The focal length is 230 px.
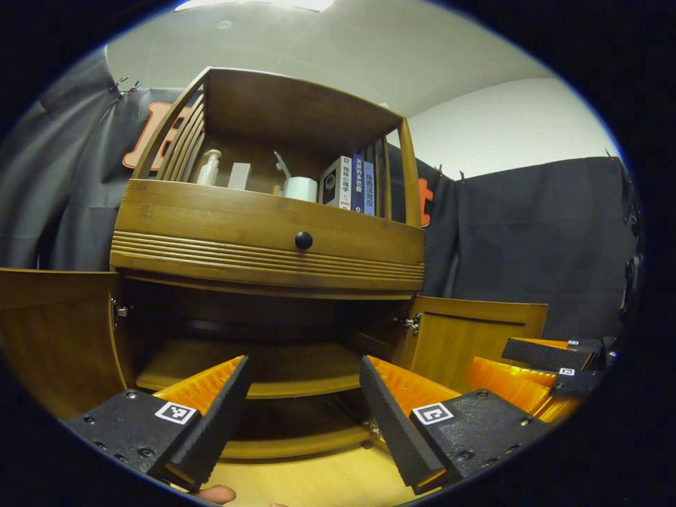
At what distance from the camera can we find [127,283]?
0.22 m

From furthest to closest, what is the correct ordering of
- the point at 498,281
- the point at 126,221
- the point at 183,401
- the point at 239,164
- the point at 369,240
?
the point at 498,281
the point at 239,164
the point at 369,240
the point at 126,221
the point at 183,401

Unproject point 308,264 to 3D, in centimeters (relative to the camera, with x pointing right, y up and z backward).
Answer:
(-4.0, -1.7, -30.0)

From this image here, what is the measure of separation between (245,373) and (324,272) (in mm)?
198

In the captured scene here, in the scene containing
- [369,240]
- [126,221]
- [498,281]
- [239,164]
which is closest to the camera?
[126,221]

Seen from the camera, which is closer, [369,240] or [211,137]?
[369,240]

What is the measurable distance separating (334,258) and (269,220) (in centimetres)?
10.8

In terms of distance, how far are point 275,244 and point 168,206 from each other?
6.20 inches

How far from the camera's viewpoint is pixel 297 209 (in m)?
0.30

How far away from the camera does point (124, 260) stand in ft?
0.62

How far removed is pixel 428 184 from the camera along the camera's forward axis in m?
0.80

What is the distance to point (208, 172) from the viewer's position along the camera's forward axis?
433 millimetres

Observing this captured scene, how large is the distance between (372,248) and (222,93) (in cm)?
55.8

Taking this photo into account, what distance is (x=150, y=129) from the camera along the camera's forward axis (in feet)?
1.42

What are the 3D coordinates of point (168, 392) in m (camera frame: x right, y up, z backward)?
(-0.083, -0.082, -0.069)

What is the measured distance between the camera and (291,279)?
28.7 centimetres

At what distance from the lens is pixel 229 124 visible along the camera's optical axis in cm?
48.5

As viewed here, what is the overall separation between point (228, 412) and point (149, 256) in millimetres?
236

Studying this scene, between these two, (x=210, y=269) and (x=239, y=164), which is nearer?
(x=210, y=269)

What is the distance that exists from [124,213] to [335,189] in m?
0.47

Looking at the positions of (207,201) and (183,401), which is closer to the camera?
(183,401)

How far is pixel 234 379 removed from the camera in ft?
0.34

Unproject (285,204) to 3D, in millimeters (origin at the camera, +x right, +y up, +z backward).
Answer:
(-71, 77, -299)
